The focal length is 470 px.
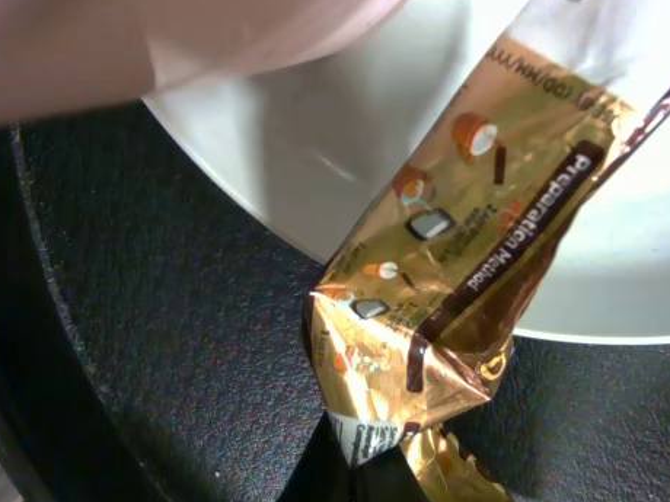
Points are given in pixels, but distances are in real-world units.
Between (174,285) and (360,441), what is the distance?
0.226ft

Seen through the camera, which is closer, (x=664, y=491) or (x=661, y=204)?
(x=661, y=204)

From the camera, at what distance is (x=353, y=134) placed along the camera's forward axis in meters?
0.098

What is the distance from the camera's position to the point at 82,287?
0.410ft

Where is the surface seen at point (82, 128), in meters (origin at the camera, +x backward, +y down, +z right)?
(-0.113, -0.028, -0.059)

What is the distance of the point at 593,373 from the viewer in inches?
4.11

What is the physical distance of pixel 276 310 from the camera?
4.57 inches

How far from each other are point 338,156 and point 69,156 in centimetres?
6.6

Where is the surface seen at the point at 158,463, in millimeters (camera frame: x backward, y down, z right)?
(-137, 61, -50)

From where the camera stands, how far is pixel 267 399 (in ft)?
0.406

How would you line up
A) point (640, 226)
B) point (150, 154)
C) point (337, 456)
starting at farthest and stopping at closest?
point (150, 154), point (640, 226), point (337, 456)

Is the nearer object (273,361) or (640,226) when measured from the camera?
(640,226)

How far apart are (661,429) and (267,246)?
0.333 feet

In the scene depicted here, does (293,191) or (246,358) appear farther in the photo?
(246,358)

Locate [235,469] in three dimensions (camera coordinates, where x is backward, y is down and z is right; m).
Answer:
(-0.132, 0.061, -0.028)

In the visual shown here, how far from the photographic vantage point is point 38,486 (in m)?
0.121

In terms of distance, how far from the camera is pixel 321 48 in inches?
3.70

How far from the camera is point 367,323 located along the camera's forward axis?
0.072 m

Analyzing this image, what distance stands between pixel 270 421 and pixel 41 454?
0.058 metres

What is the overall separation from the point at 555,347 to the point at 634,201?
0.036 meters

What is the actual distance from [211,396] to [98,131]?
0.235 feet

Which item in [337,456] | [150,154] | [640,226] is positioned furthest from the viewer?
[150,154]

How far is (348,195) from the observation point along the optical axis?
0.327 ft
